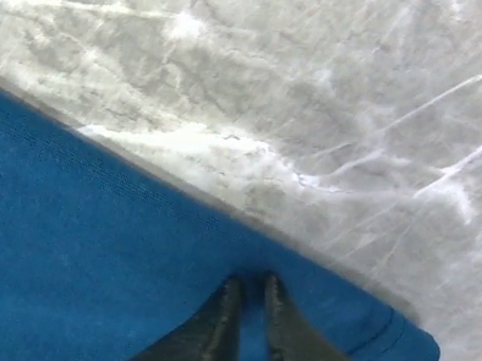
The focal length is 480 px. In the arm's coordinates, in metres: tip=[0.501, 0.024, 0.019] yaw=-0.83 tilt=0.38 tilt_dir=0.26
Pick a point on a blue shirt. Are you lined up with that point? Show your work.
Blue shirt: at (15, 207)
Spot straight below the gripper: (250, 284)
Error right in the image: about -0.062 m
Error up in the image: about 0.033 m
Image right, in the arm's axes = (cos(yaw), sin(yaw)) = (cos(-0.83), sin(-0.83)) = (0.675, -0.738)
Image up, in the arm's axes = (-sin(yaw), cos(yaw)) = (0.738, 0.675)
Move = error right * image right + error up * image up = -0.062 * (0.675, -0.738) + 0.033 * (0.738, 0.675) = (-0.017, 0.068) m
Goal = tip + move = (0.501, 0.024) + (-0.017, 0.068) = (0.484, 0.092) m
Distance to move = sqrt((-0.017)^2 + 0.068^2) = 0.070 m
Lined up (within 0.02 m)? 0.070 >= 0.02, so no
